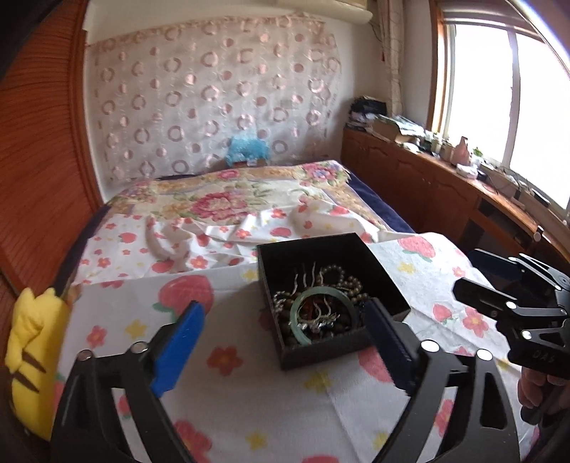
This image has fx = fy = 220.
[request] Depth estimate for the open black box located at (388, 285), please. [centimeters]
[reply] 21 centimeters
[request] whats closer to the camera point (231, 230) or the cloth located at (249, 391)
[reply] The cloth located at (249, 391)
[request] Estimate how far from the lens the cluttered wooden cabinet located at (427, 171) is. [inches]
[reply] 46 inches
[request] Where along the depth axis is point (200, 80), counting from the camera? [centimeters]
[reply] 135 centimeters
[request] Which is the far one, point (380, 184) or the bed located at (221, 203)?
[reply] Point (380, 184)
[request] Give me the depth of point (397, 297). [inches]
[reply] 8 inches
